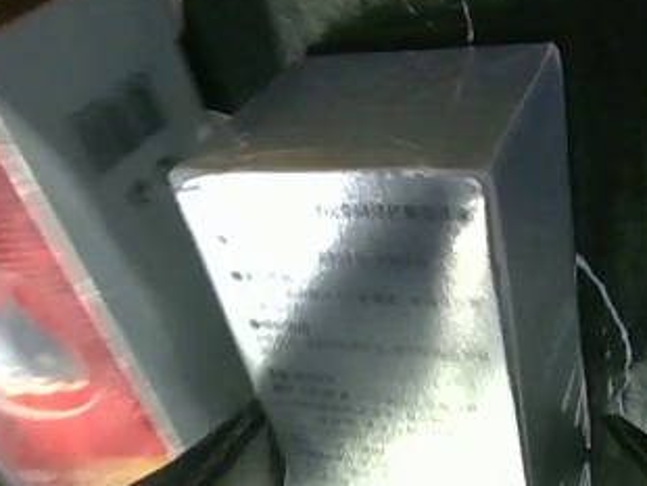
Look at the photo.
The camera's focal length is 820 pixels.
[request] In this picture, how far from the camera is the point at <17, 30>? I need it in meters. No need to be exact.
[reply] 0.11m
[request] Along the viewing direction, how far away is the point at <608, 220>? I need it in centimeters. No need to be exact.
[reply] 13cm
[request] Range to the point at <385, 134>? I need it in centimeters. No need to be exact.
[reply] 10cm
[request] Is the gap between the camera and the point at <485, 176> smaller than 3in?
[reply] nope
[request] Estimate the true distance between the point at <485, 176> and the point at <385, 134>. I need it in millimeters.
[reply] 18mm
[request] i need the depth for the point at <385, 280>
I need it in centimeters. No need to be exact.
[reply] 10cm
